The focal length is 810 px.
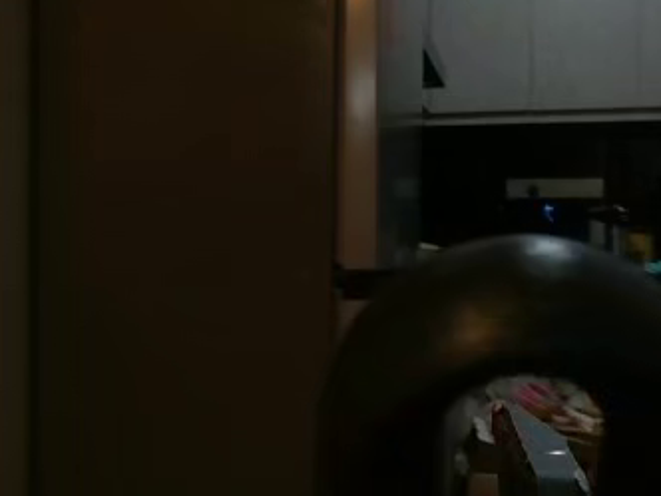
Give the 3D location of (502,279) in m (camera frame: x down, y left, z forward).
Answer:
(0.002, -0.013, 0.061)

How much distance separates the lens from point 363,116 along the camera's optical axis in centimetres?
108.5

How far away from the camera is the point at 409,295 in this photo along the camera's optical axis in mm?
65

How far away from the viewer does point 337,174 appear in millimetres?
1095

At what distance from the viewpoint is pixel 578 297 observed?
60 millimetres

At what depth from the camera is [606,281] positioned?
6.2 cm

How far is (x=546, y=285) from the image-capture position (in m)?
0.06

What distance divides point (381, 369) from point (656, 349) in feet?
0.07

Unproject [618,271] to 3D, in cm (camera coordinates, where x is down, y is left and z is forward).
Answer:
(0.2, -2.3, 6.3)

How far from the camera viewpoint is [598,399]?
62mm

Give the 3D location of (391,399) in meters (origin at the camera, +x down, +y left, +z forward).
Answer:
(0.012, -0.005, 0.061)

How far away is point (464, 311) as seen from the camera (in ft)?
0.20

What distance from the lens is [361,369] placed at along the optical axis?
0.06 metres

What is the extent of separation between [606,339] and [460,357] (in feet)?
0.04
